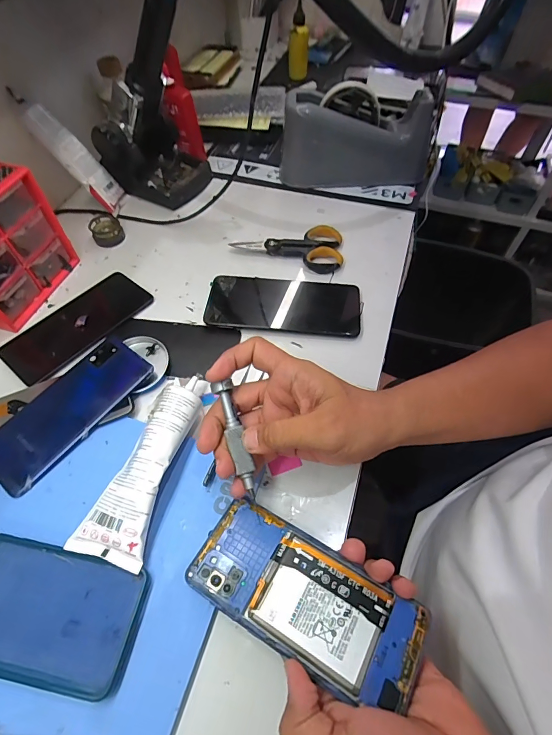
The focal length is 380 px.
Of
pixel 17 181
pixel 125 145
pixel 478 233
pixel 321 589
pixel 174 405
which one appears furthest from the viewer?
pixel 478 233

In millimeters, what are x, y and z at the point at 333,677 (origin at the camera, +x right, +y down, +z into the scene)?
(35, 189, 231)

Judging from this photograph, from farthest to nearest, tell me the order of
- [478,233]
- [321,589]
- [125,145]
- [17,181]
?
[478,233], [125,145], [17,181], [321,589]

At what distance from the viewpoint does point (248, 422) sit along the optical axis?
1.009ft

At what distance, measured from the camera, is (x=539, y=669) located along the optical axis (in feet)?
0.751

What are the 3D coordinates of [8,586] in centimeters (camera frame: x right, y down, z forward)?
(-19.4, 16.0, 27.5)

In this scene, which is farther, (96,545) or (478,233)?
(478,233)

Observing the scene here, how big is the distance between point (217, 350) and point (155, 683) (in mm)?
269

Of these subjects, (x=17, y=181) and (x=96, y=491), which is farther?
(x=17, y=181)

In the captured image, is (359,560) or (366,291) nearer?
(359,560)

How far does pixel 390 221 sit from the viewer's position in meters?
0.509

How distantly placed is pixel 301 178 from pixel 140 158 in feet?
0.737

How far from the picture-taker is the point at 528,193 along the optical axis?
49.05 inches

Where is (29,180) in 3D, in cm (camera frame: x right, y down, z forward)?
(-25.6, -19.5, 39.4)

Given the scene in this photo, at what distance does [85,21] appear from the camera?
0.540m

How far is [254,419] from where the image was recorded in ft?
1.016

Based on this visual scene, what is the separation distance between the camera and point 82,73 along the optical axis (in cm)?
55.1

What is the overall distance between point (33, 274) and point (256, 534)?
380 mm

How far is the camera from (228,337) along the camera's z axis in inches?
16.10

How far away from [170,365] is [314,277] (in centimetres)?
20.3

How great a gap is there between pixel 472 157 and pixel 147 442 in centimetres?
155.0

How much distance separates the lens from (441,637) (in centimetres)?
31.1

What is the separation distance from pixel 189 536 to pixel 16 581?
126 mm
